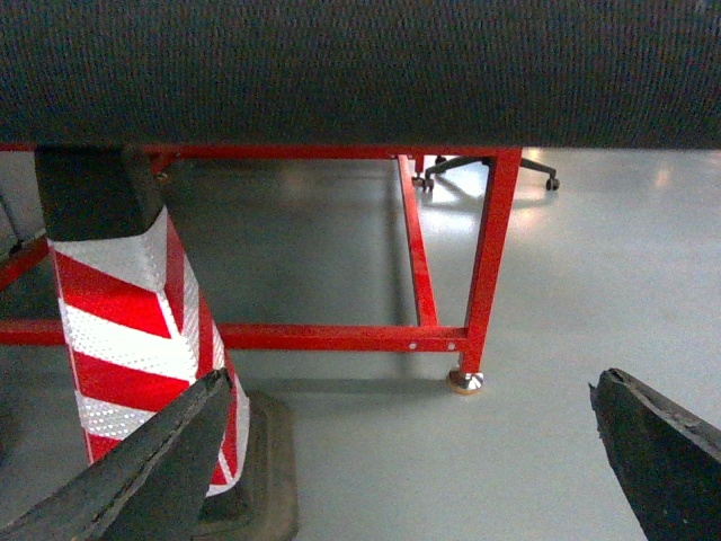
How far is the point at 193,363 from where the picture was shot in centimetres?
59.6

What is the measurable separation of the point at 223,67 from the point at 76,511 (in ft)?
0.355

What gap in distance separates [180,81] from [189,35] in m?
0.012

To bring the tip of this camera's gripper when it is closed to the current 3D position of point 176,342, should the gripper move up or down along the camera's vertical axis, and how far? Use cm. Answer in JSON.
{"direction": "down", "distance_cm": 5.6}

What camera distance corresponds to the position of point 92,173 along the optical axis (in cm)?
47.5

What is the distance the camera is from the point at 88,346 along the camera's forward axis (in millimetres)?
546

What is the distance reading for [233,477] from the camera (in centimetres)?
68.7

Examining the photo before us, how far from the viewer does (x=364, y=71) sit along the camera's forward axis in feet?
0.394

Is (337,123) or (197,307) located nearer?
(337,123)

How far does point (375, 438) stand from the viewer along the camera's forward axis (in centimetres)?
88.6

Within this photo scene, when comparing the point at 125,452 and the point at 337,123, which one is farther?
the point at 337,123

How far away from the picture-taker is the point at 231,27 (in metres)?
0.117

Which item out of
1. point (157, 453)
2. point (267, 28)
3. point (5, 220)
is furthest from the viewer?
point (5, 220)

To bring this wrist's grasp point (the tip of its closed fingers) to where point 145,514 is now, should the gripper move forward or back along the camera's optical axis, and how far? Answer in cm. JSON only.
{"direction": "back", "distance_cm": 3.1}

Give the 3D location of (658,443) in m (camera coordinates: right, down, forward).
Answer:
(0.052, 0.029, 0.080)

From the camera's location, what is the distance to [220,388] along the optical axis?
3.70 inches

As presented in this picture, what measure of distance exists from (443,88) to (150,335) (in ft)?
1.750

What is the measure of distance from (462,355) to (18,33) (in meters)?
0.902

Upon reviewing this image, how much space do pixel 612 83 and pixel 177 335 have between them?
21.86 inches

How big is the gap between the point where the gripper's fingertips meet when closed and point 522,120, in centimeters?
8.5

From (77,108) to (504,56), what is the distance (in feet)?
0.403

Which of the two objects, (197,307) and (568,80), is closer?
(568,80)

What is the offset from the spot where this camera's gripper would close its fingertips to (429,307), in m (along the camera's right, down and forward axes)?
(0.128, 0.039, 0.908)

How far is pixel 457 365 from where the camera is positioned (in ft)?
3.410

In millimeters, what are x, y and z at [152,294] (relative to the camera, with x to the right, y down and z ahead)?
(-257, 18, 536)

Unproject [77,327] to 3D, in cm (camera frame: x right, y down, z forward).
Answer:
(-34.7, 5.7, 53.4)

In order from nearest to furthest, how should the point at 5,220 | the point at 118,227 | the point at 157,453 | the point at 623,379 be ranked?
the point at 157,453 → the point at 623,379 → the point at 118,227 → the point at 5,220
